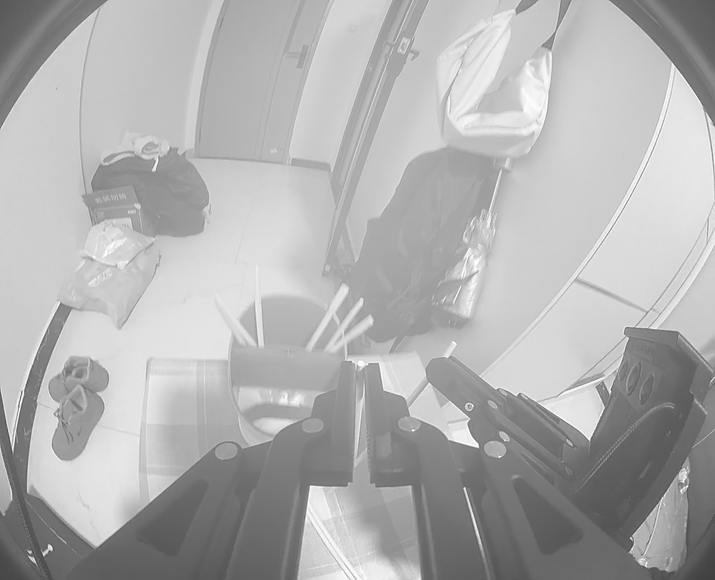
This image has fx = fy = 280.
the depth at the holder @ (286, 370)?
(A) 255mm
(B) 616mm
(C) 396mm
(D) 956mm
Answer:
A
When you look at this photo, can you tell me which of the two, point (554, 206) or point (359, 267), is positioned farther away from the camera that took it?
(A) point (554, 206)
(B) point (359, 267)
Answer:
B
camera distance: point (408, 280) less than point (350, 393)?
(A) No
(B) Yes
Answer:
A
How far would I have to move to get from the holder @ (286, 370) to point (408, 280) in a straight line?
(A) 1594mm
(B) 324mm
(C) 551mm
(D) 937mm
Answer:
B
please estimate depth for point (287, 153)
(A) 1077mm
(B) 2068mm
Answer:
B
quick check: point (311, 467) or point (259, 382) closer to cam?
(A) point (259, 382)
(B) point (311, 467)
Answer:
B
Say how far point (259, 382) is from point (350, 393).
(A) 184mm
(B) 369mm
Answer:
A
